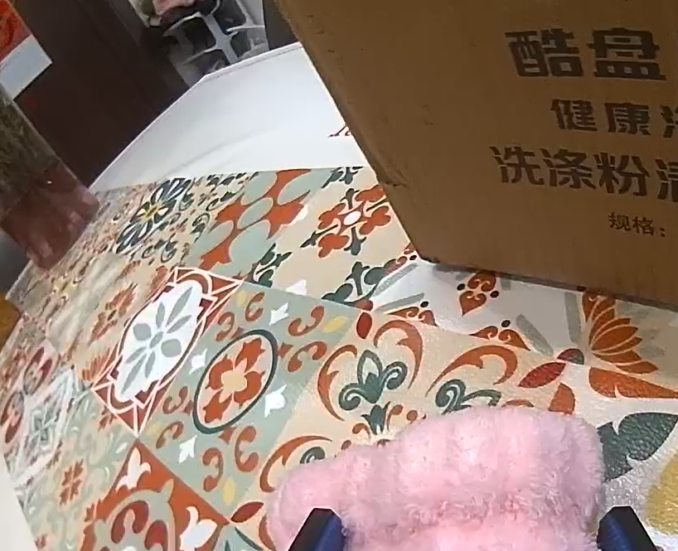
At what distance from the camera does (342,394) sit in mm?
184

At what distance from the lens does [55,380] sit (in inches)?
13.75

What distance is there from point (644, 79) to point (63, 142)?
83.29 inches

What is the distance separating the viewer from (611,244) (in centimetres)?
13.1

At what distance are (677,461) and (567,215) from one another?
0.076m

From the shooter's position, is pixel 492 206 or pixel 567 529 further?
pixel 492 206

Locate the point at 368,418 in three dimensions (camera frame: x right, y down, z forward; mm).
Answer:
(10, 49, 171)

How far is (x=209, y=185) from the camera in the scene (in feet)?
1.367

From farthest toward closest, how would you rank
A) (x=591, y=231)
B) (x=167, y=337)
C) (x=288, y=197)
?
1. (x=288, y=197)
2. (x=167, y=337)
3. (x=591, y=231)

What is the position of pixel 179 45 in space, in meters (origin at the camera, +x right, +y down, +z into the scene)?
(-0.689, -0.943, 1.873)

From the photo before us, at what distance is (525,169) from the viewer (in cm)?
13.1

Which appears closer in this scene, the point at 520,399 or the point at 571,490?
the point at 571,490

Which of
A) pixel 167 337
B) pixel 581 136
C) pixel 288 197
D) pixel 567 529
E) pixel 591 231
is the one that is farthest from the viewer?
pixel 288 197

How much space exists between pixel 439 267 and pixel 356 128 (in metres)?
0.072

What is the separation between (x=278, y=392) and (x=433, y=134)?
11.8cm

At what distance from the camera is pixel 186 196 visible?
431 millimetres

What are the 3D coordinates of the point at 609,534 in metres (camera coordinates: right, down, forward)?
(0.057, 0.055, 0.087)

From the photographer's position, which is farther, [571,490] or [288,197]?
[288,197]

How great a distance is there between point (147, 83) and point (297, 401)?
2073 mm

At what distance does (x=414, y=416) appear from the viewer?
161 millimetres

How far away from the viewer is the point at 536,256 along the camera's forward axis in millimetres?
157

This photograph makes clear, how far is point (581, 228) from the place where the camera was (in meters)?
0.134
